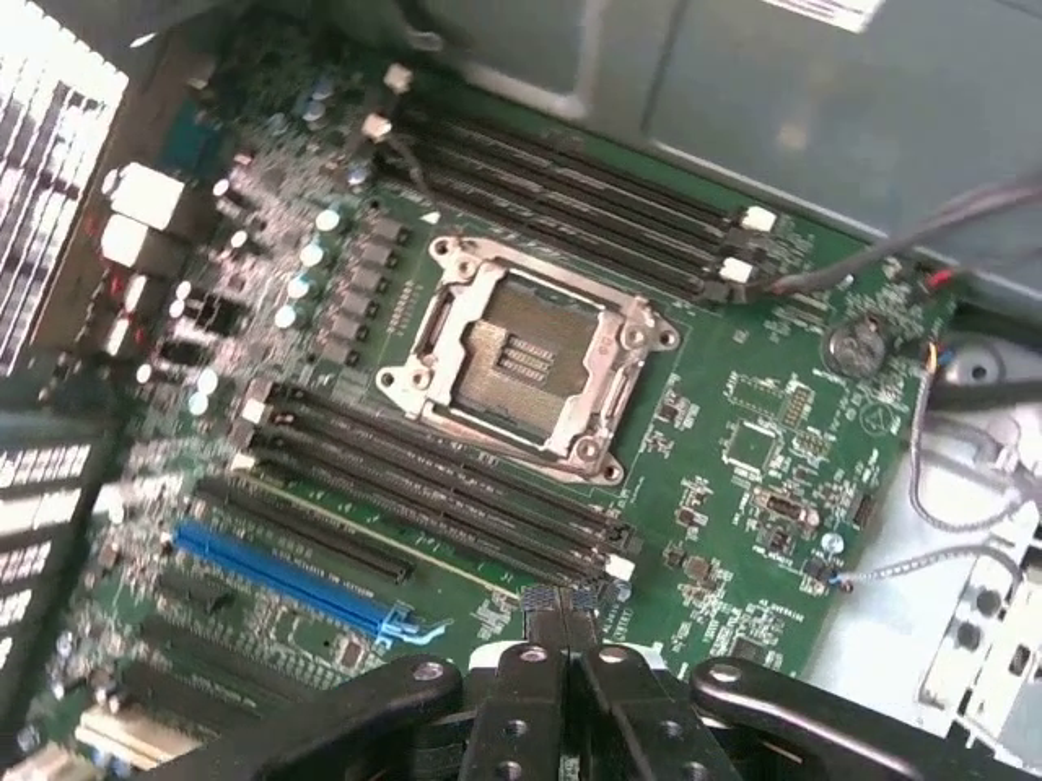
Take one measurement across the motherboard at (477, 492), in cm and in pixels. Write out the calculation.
True size ≈ 28.5 cm
Edges: (136, 371), (826, 617)
Apparent size = √((826 - 136)² + (617 - 371)²) = 733 px
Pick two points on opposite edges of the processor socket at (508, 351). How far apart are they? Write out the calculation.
True size ≈ 8.4 cm
Edges: (424, 319), (627, 398)
Apparent size = √((627 - 424)² + (398 - 319)²) = 218 px
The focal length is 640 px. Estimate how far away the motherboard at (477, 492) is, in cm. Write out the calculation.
Depth = focal length · true size / apparent size = 640 · 28.5 / 733 = 24.9 cm
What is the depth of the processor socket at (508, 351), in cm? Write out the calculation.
Depth = focal length · true size / apparent size = 640 · 8.4 / 218 = 24.7 cm
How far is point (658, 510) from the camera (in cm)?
24.8
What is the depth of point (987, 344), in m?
0.256
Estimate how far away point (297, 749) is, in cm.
7.7
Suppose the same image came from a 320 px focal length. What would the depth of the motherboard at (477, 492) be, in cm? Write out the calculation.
Depth = focal length · true size / apparent size = 320 · 28.5 / 733 = 12.4 cm
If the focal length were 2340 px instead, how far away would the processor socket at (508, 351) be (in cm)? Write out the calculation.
Depth = focal length · true size / apparent size = 2340 · 8.4 / 218 = 90.2 cm
